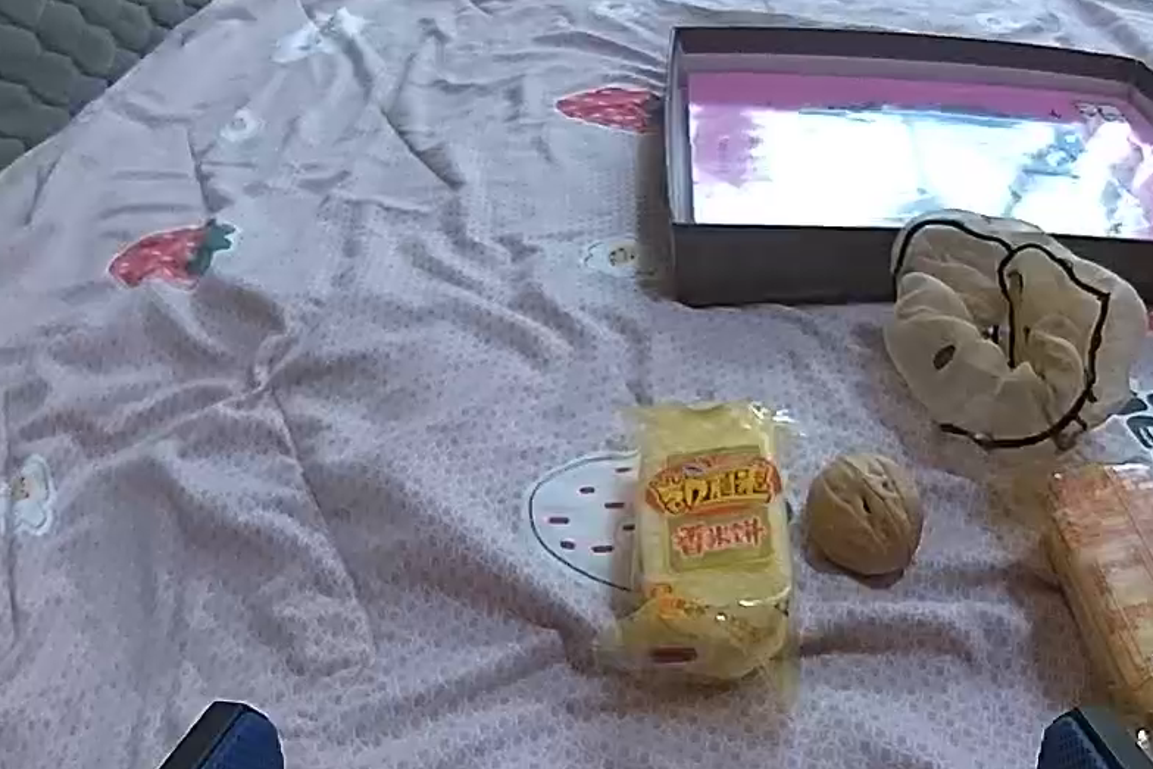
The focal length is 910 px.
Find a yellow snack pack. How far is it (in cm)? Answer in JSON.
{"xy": [705, 538], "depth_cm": 23.2}
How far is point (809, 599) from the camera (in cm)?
24.4
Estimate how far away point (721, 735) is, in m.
0.213
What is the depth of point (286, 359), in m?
0.316
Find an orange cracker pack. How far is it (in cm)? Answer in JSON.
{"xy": [1139, 590], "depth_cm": 21.3}
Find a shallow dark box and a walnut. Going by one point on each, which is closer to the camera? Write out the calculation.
Shallow dark box: pixel (806, 263), depth ≈ 34.8 cm
Walnut: pixel (862, 512), depth ≈ 24.5 cm
Comparison: 24.5 < 34.8
Closer to the camera: walnut
